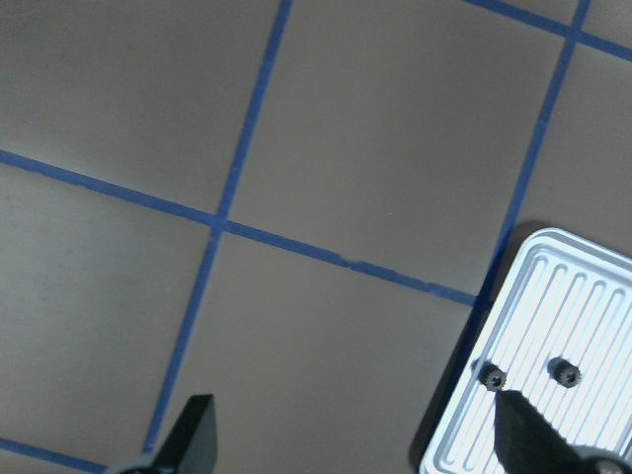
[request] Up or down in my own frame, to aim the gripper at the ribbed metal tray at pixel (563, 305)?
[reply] Down
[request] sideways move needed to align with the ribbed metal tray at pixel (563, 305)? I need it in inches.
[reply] Right: 8.1 in
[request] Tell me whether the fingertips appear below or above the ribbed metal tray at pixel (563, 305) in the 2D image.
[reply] Below
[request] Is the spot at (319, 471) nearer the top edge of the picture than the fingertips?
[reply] No
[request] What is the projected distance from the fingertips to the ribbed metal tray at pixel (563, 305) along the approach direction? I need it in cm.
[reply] 24.4 cm
